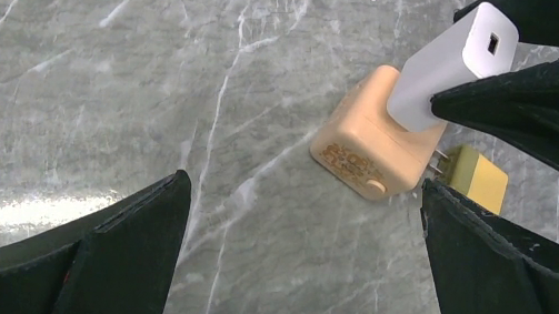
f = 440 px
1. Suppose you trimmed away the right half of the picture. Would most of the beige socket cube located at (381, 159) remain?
no
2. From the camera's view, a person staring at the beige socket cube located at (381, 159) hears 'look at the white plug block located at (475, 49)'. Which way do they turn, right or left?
right
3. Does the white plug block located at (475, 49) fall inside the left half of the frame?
no
